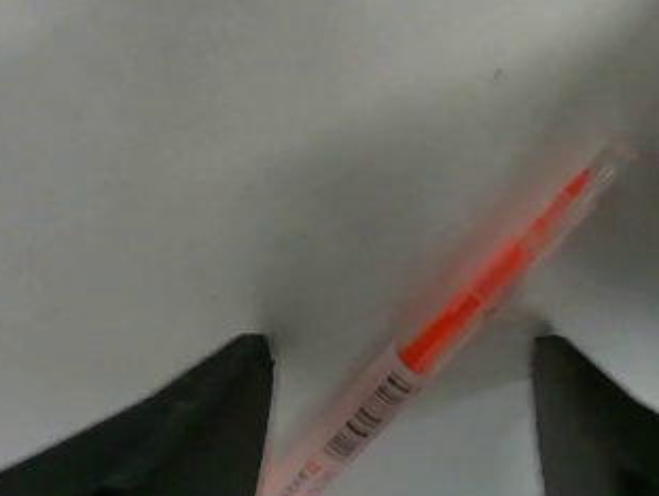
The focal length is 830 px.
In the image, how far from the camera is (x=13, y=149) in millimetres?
141

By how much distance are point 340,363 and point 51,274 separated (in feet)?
0.177

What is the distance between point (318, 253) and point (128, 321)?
1.59 inches

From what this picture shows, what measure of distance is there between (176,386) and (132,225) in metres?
0.038

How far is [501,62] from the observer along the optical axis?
0.119 m

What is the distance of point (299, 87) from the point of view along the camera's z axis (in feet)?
0.415

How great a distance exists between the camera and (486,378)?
15.3 centimetres

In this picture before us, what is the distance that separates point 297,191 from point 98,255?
0.128 feet

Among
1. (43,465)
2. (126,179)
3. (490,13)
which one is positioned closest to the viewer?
(43,465)

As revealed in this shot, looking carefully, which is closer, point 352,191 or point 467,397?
point 352,191

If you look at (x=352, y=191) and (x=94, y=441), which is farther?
(x=352, y=191)

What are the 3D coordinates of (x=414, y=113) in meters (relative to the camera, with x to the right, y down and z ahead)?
(0.013, -0.020, 0.126)

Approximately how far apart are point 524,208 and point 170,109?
0.058 metres

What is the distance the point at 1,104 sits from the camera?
0.449 feet

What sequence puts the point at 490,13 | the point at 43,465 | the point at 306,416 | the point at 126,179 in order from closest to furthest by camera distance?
the point at 43,465
the point at 490,13
the point at 126,179
the point at 306,416

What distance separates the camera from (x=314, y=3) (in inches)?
4.69

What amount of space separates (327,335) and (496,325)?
0.102 ft

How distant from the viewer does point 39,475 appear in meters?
0.088

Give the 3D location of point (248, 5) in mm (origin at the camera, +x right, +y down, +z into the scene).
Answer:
(-11, -35, 121)

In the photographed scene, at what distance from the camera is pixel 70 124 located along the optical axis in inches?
5.38

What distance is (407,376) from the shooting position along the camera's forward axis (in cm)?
14.8

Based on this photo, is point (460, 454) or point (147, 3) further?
point (460, 454)

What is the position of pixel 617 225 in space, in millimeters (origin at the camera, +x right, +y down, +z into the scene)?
(47, -4, 130)
